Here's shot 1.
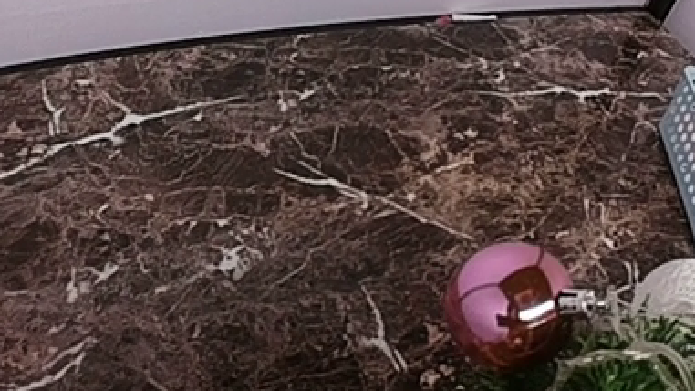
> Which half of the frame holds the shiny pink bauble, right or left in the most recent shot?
Right
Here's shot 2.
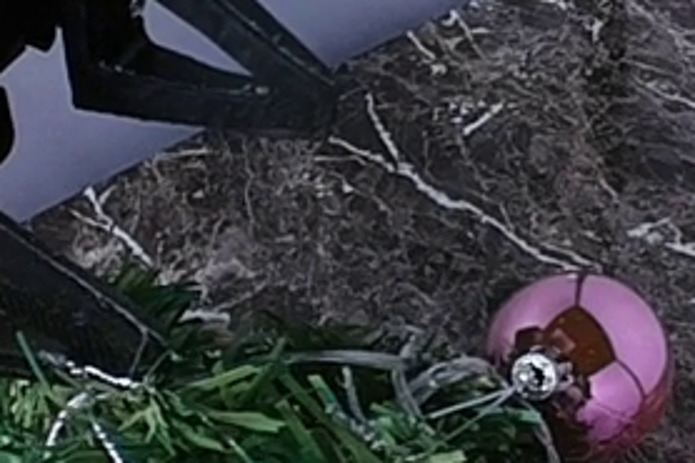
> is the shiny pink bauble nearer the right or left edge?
Right
